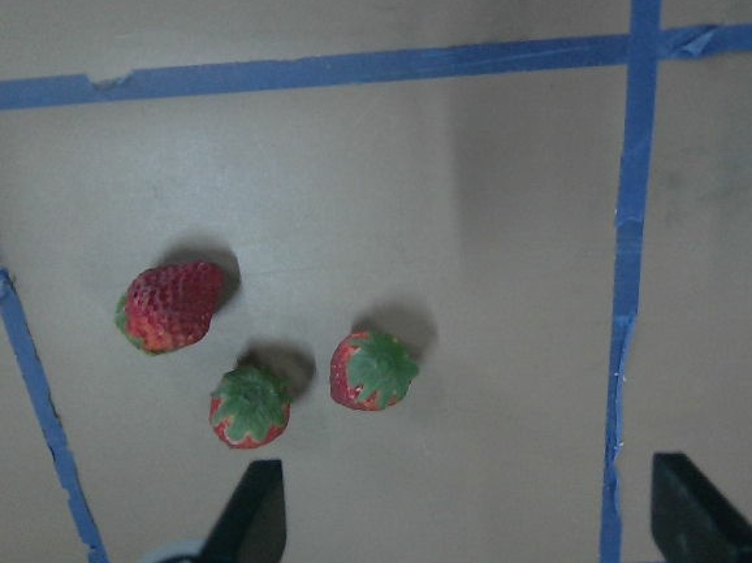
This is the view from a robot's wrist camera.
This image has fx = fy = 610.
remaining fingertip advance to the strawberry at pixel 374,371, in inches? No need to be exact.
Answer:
2 in
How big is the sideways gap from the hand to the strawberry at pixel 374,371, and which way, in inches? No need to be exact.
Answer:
1 in left
